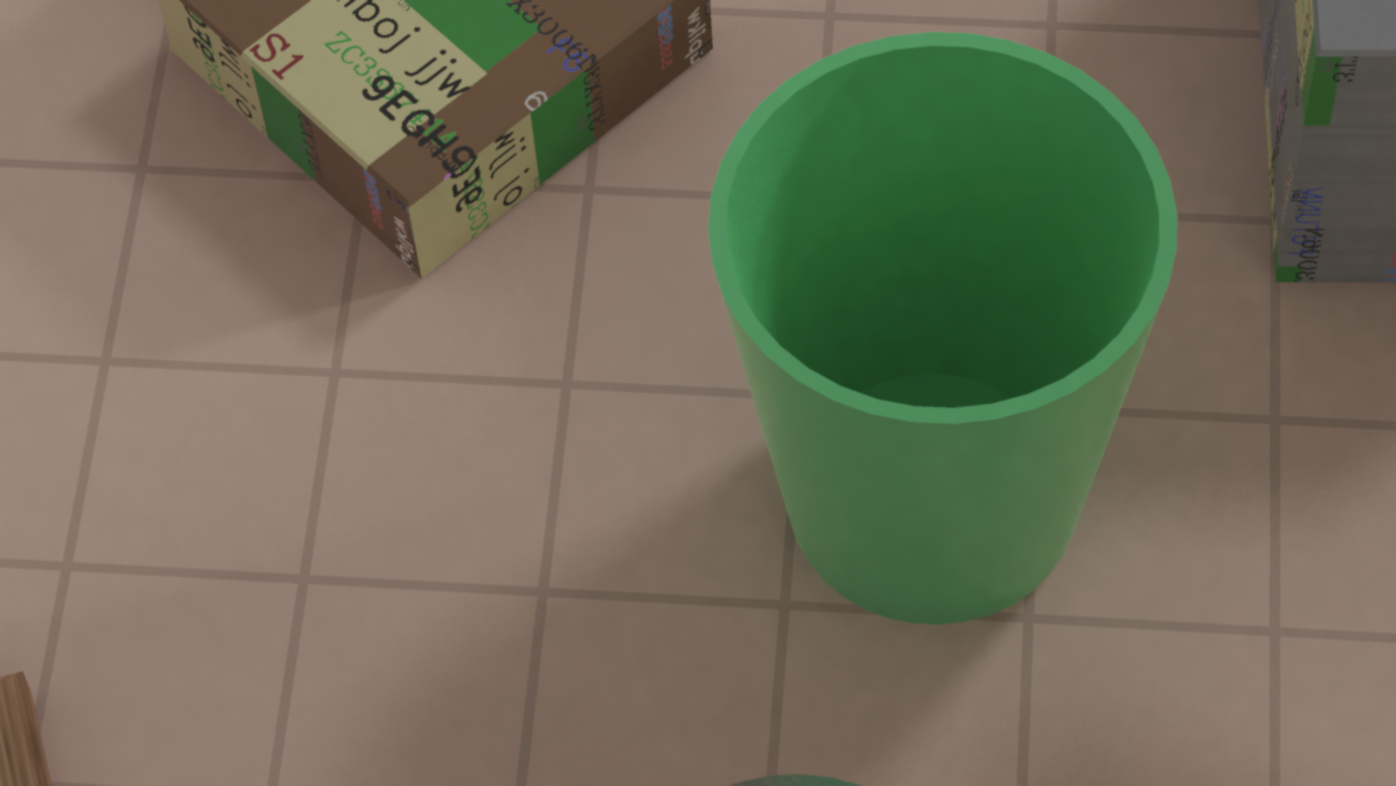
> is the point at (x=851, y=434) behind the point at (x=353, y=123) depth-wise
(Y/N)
N
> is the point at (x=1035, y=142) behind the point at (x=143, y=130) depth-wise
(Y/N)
N
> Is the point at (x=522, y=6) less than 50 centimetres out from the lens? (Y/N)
N
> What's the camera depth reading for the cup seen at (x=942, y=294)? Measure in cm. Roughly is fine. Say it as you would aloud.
seventy centimetres
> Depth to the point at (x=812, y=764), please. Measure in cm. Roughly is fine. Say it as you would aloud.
sixty-eight centimetres
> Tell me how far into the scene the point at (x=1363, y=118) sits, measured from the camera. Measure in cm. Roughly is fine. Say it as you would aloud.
sixty-eight centimetres
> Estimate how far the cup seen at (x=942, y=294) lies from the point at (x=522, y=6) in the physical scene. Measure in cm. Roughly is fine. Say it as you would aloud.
eleven centimetres
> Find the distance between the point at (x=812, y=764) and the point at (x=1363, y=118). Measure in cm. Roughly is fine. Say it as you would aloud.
sixteen centimetres
